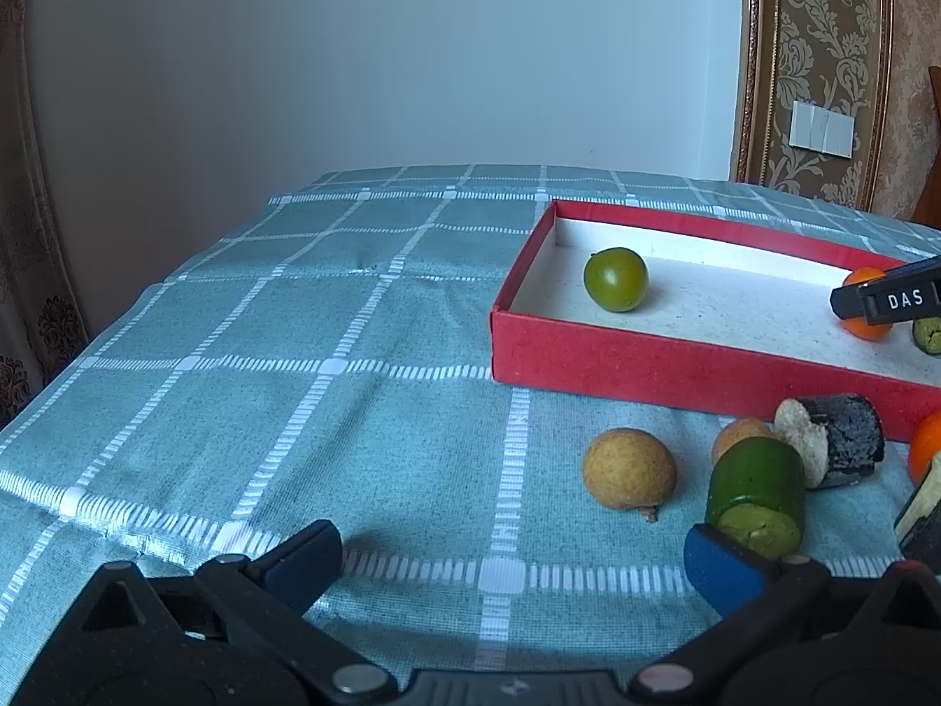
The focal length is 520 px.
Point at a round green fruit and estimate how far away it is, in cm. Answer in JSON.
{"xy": [616, 279], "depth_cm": 26.0}
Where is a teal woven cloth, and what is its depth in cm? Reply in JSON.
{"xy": [305, 373], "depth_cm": 23.3}
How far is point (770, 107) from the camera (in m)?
0.727
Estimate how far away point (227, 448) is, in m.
0.187
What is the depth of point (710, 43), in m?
0.716
